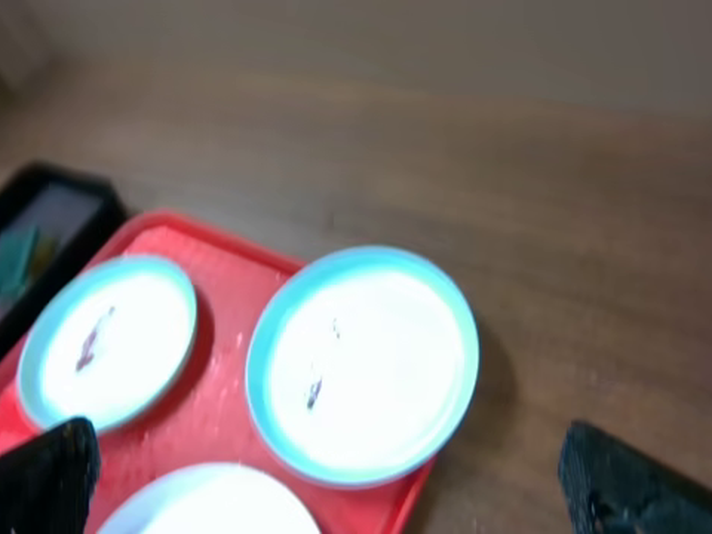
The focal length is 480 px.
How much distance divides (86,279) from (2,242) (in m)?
0.142

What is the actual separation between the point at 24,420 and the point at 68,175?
31.0cm

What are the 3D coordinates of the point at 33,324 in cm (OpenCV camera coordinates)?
(-33.8, 6.0, 48.3)

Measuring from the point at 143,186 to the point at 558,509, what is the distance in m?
0.548

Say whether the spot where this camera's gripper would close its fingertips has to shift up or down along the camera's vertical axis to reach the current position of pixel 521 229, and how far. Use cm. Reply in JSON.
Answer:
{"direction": "up", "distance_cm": 6.9}

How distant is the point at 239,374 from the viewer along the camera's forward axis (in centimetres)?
41.0

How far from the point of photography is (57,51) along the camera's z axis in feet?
2.894

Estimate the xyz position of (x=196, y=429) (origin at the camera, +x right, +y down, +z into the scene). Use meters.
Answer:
(-0.132, 0.134, 0.389)

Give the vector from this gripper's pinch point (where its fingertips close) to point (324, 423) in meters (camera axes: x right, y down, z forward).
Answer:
(-0.019, 0.085, 0.272)

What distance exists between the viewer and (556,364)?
36.9 centimetres

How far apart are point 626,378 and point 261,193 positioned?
1.275 feet

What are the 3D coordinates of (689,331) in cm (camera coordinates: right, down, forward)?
(24.4, 4.7, 36.5)

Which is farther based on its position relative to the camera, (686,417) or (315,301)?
(315,301)

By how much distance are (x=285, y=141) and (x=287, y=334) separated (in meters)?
0.277

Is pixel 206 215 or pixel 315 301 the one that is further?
pixel 206 215

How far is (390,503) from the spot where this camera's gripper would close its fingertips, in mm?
270

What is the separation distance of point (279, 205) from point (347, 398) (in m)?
0.238

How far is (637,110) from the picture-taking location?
0.494 metres

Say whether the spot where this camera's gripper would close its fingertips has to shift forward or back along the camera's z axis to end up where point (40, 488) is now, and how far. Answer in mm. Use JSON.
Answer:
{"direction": "back", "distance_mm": 21}

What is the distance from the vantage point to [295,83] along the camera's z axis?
0.651 meters

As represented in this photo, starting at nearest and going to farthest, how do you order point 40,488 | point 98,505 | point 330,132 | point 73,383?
point 40,488
point 98,505
point 73,383
point 330,132

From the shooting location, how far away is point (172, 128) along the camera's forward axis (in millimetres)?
652

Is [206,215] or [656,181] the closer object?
[656,181]

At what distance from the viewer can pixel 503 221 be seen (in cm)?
45.3

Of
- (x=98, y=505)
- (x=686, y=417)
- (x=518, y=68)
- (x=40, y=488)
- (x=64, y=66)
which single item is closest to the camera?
(x=40, y=488)

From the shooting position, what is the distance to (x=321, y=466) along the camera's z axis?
0.344 m

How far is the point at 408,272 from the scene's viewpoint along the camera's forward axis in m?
0.401
